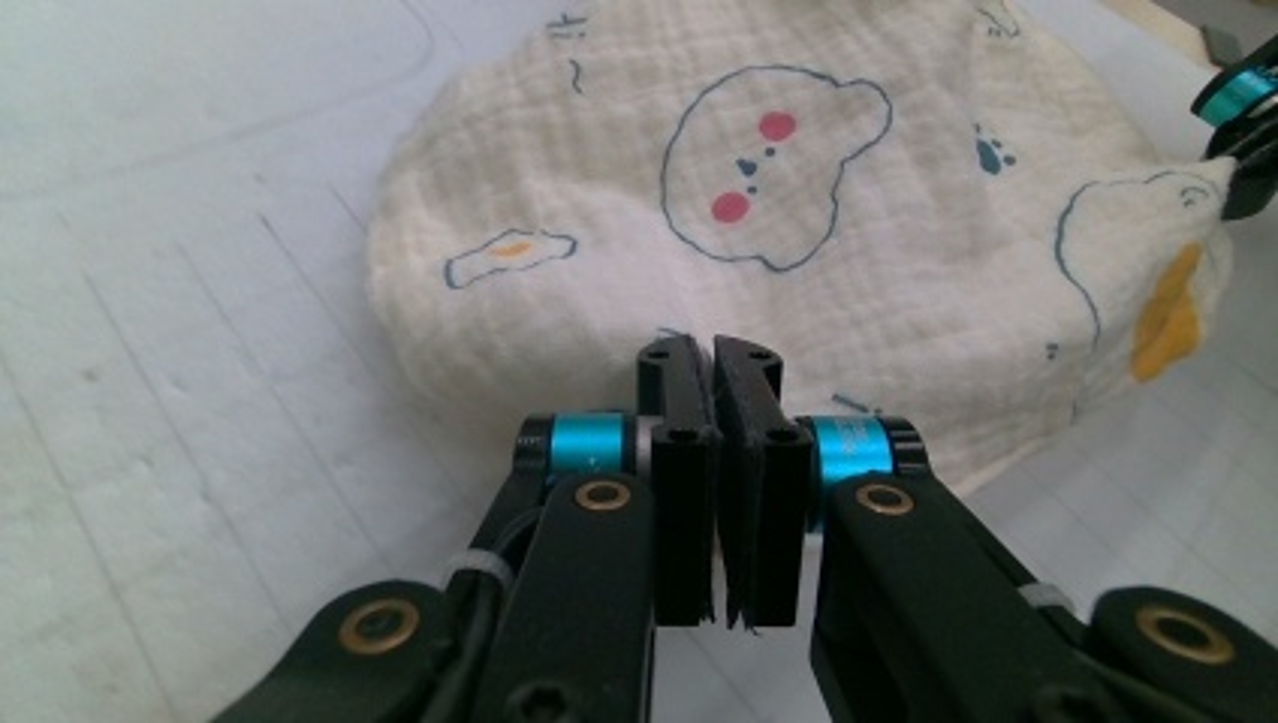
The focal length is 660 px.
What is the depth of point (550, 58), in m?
0.166
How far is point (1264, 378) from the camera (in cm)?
21.4
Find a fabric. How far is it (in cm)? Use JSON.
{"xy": [848, 182], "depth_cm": 15.5}
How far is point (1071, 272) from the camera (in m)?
0.131
